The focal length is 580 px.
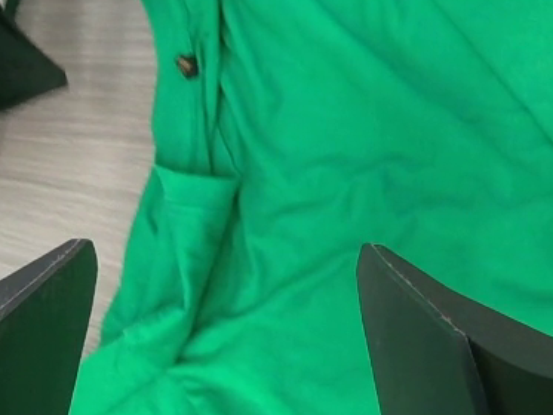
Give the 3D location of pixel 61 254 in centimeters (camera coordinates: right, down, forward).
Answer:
(-4.8, 1.0, 12.6)

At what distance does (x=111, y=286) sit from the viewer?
0.390m

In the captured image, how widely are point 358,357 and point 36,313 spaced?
23.3 cm

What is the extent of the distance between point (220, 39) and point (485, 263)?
204mm

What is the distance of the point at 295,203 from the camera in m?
0.332

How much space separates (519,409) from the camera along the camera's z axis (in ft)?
0.227

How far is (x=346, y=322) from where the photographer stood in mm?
315

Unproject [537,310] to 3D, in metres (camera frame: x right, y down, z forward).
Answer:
(0.119, 0.047, 0.275)

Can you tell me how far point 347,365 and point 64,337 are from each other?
0.216 meters

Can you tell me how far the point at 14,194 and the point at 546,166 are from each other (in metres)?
0.369

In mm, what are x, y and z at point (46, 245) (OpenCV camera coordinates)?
(-170, 28, 420)

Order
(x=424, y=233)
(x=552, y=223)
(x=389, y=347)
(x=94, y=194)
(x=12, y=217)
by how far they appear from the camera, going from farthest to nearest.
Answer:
(x=12, y=217) > (x=94, y=194) > (x=424, y=233) > (x=552, y=223) > (x=389, y=347)

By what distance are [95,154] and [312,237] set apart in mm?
177

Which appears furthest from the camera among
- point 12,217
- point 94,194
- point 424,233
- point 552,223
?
point 12,217

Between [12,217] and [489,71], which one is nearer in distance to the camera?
[489,71]

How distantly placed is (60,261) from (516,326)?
8.7cm

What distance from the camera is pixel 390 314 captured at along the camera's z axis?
0.122m

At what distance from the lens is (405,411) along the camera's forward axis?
0.112 m

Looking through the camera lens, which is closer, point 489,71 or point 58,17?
point 489,71

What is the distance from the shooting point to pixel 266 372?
0.333 metres

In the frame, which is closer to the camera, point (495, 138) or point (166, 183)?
point (495, 138)

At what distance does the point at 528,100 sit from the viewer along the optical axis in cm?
28.2

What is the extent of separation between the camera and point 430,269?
11.72 inches
